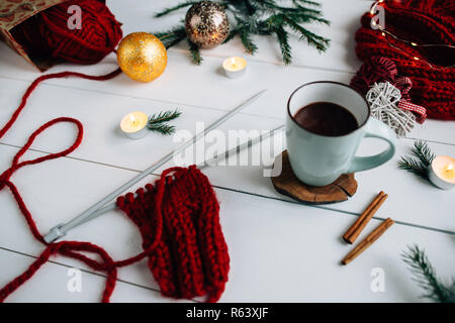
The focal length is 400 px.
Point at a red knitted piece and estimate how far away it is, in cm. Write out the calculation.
Position in the image: (181, 233)
Endpoints: (162, 175), (209, 301)
Apparent size = √((209 - 162)² + (301 - 175)²) = 134 px
Actual size ≈ 14.5 cm
Depth = focal length × actual size / apparent size = 400 × 14.5 / 134 = 43.3 cm
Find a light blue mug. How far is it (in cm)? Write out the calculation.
Position in the image: (333, 148)
Endpoints: (286, 120), (392, 155)
Apparent size = √((392 - 286)² + (155 - 120)²) = 112 px
Actual size ≈ 11.2 cm
Depth = focal length × actual size / apparent size = 400 × 11.2 / 112 = 40.0 cm
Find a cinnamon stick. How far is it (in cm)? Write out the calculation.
Position in the image: (368, 241)
Endpoints: (343, 263), (391, 219)
Apparent size = √((391 - 343)² + (263 - 219)²) = 65 px
Actual size ≈ 7.0 cm
Depth = focal length × actual size / apparent size = 400 × 7.0 / 65 = 43.1 cm
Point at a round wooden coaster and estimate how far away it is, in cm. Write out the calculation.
Position in the image: (310, 191)
Endpoints: (271, 178), (354, 193)
Apparent size = √((354 - 271)² + (193 - 178)²) = 84 px
Actual size ≈ 9.5 cm
Depth = focal length × actual size / apparent size = 400 × 9.5 / 84 = 45.2 cm
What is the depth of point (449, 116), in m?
0.511
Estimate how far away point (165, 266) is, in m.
0.411
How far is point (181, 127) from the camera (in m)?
0.538
